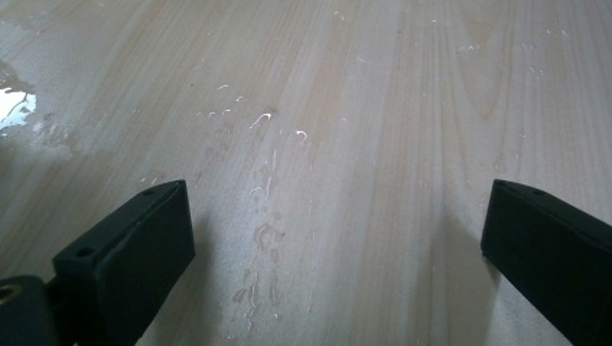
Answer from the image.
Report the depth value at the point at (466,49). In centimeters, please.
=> 13.8 centimeters
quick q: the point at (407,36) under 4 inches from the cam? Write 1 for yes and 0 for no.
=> 0
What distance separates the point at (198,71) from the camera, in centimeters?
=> 13.1 centimeters
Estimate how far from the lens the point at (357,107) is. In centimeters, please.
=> 12.3 centimeters
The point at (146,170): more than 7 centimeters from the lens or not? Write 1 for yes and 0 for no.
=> 1
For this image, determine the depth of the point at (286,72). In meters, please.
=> 0.131 meters
